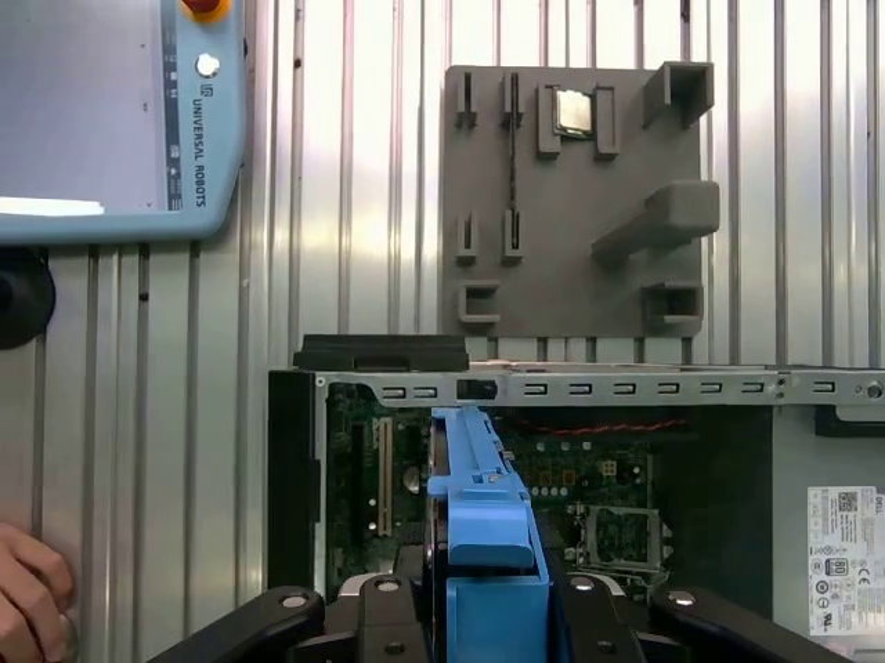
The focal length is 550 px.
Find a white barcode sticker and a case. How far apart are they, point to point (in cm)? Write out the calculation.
White barcode sticker: pixel (844, 543), depth ≈ 28.5 cm
Case: pixel (816, 457), depth ≈ 28.6 cm
Gap across the image ≈ 4.7 cm
Depth gap = 28.6 - 28.5 = 0.1 cm
Distance = √(gap across the image² + depth gap²) = √(4.7² + 0.1²) = 4.7 cm
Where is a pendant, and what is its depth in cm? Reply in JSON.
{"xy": [126, 125], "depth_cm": 40.5}
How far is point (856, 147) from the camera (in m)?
0.457
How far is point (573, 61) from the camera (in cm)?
45.0
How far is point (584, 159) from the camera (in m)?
0.439
